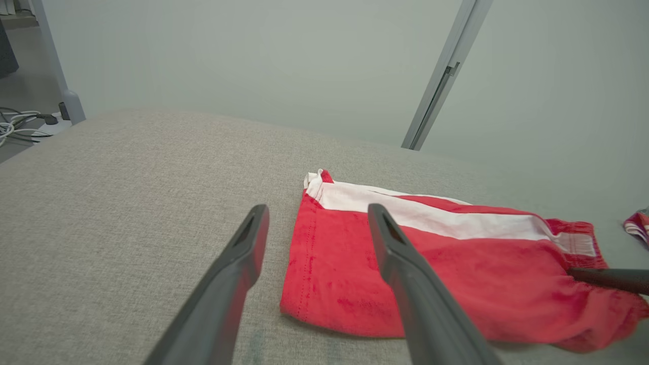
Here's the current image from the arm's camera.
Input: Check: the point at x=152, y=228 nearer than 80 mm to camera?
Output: nope
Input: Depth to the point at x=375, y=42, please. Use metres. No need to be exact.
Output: 0.58 m
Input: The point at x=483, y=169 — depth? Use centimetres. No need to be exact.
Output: 43 cm
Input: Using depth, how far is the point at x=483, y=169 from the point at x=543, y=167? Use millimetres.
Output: 516 mm
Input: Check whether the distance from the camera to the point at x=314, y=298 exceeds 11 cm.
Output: yep
